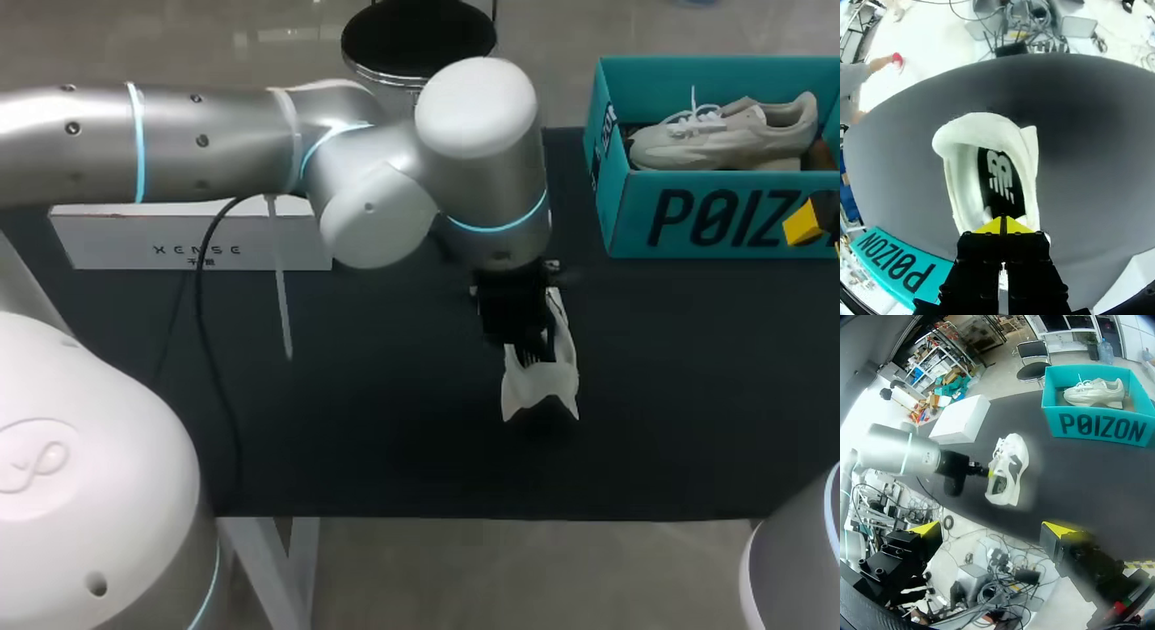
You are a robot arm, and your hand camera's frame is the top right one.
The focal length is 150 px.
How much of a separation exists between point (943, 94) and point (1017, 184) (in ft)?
0.576

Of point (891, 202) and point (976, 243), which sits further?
point (891, 202)

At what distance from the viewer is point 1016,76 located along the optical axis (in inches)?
6.92

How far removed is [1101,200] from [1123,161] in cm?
6.7

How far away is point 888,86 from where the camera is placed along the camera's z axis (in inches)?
46.77

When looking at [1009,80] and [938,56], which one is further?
[938,56]

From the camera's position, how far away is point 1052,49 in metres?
0.654

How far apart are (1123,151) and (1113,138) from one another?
0.028 metres

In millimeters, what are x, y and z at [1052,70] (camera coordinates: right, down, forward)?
(71, -117, 162)

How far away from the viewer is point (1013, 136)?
0.116 m

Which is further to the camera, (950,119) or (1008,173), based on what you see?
(950,119)

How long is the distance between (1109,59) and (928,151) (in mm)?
327

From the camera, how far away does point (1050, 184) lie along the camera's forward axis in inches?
7.47

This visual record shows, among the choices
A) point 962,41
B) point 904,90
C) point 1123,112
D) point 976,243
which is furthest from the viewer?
point 962,41

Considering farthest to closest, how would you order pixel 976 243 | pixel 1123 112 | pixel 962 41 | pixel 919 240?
pixel 962 41, pixel 919 240, pixel 1123 112, pixel 976 243

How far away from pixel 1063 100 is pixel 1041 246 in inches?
6.67

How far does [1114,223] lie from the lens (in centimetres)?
17.0

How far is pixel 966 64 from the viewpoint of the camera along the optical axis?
94.3 cm

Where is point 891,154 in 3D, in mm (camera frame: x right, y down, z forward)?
(-232, -8, 264)

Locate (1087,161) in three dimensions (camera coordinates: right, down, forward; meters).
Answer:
(0.120, 0.004, 0.171)

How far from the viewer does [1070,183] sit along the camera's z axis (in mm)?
182

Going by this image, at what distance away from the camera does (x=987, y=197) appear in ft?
0.536

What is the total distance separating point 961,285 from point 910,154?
256 millimetres
